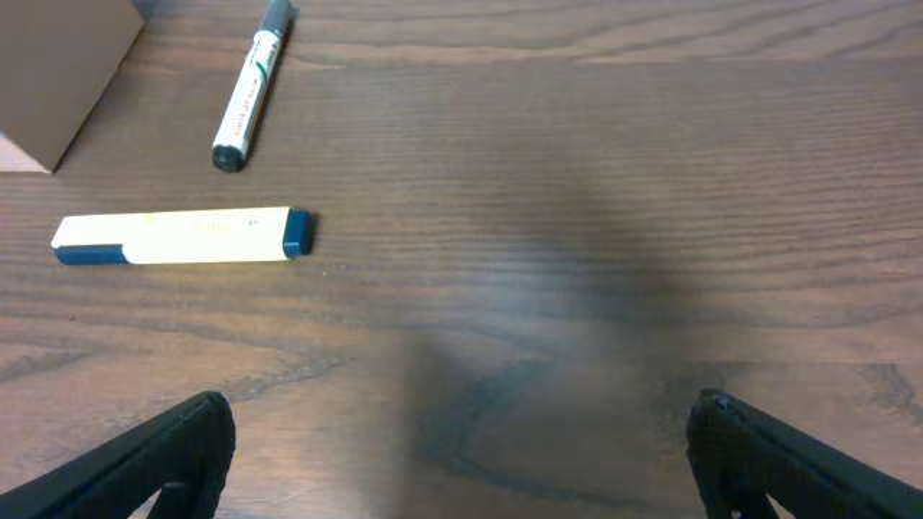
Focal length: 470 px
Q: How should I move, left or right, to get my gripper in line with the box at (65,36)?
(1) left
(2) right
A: (1)
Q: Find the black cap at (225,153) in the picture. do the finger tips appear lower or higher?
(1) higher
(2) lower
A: (2)
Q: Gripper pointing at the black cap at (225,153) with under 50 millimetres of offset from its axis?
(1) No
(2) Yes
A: (1)
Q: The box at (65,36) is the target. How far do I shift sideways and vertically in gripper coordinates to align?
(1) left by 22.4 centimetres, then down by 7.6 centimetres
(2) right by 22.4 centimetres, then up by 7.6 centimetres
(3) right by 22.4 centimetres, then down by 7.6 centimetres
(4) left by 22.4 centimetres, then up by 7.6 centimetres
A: (4)
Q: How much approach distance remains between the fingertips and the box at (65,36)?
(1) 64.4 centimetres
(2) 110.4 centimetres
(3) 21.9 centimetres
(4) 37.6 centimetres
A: (3)
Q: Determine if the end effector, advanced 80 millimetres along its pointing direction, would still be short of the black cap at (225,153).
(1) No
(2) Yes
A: (2)
